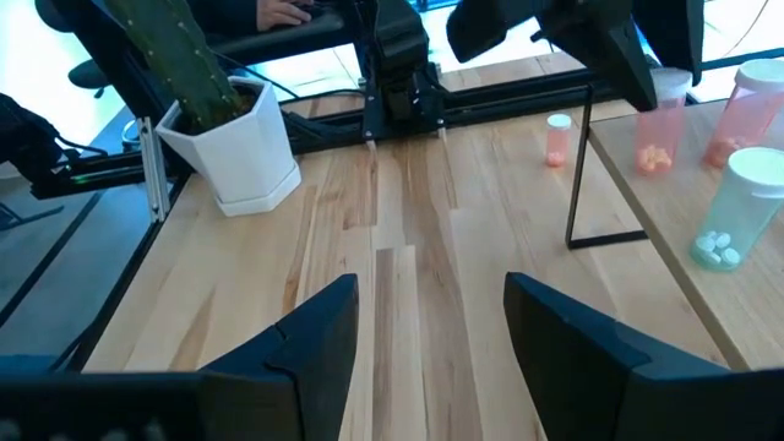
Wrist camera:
Find the offset of the pink medicine bottle at (659, 123) from the fingertip point, expressed in the gripper frame. [centimetres] Return JSON. Use signs: + is right and down and forward. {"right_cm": 14.8, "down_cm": -2.7, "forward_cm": 15.0}
The white cap at (761, 72): how far in front of the fingers, along the direction the hand points? [centimetres] Return JSON. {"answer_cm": 13.6}
Must the jaws be moved left so they line up with the white cap at (761, 72)? Return JSON. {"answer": false}
wrist view, how much up or down to line the jaws with the white cap at (761, 72)? [centimetres] Return JSON. Positive means down. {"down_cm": -5.6}
